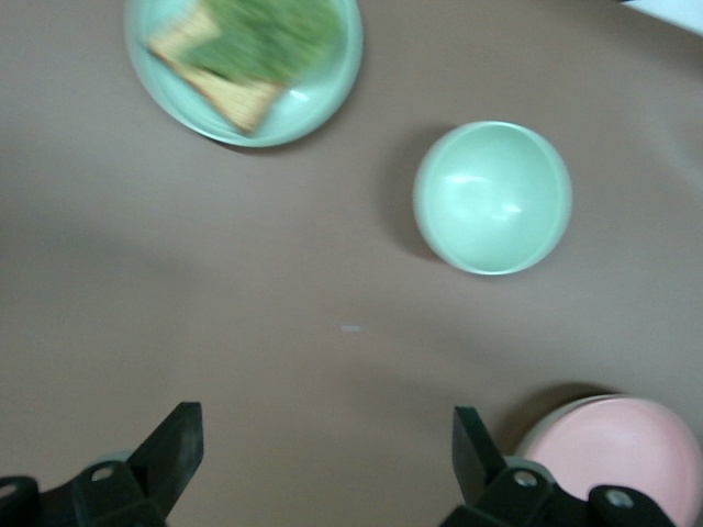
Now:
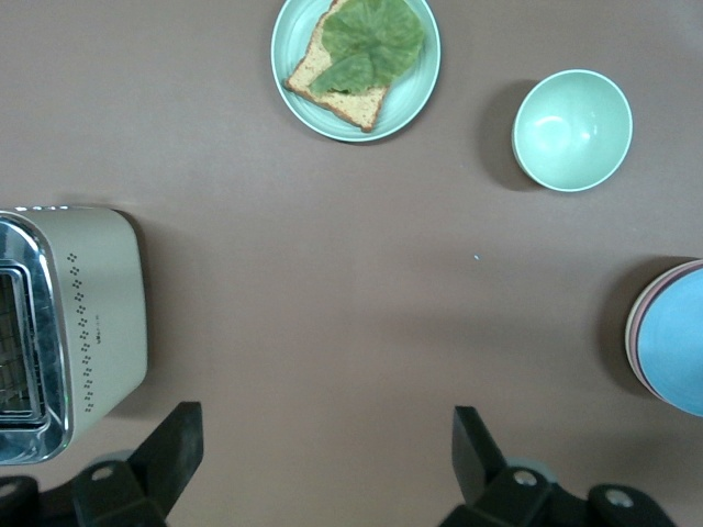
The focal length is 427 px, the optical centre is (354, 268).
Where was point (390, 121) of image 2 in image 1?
[277, 129]
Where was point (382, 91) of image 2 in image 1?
[272, 88]
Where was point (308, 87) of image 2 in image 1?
[174, 55]
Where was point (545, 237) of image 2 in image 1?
[442, 323]
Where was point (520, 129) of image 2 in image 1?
[434, 180]
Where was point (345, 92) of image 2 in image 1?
[222, 76]
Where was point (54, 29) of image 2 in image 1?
out of view
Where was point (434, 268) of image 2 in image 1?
[294, 330]
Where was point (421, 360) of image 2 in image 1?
[251, 447]
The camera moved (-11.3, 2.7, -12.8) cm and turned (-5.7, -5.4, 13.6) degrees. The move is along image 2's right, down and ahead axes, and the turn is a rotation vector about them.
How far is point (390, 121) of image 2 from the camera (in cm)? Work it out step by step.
Same point in image 1: (277, 129)
Lens distortion: small
With the camera's turn undone = (277, 129) rotated by (5.7, 5.4, -13.6) degrees = (280, 101)
Parallax in x = 280 − 390 = -110 px
Pixels from centre = 280 − 354 = -74 px
Depth = (focal length × move right − pixels from centre × move ahead) ÷ parallax = (427 × (-11.3) − (-74) × (-12.8)) ÷ (-110) = (-4825.1 − 947.2) ÷ (-110) = -5772.3 ÷ (-110) = 52.5 cm
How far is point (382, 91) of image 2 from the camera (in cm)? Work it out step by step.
Same point in image 1: (272, 88)
Lens distortion: small
With the camera's turn undone = (272, 88) rotated by (5.7, 5.4, -13.6) degrees = (264, 61)
Parallax in x = 264 − 382 = -118 px
Pixels from centre = 264 − 354 = -90 px
Depth = (focal length × move right − pixels from centre × move ahead) ÷ parallax = (427 × (-11.3) − (-90) × (-12.8)) ÷ (-118) = (-4825.1 − 1152) ÷ (-118) = -5977.1 ÷ (-118) = 50.7 cm
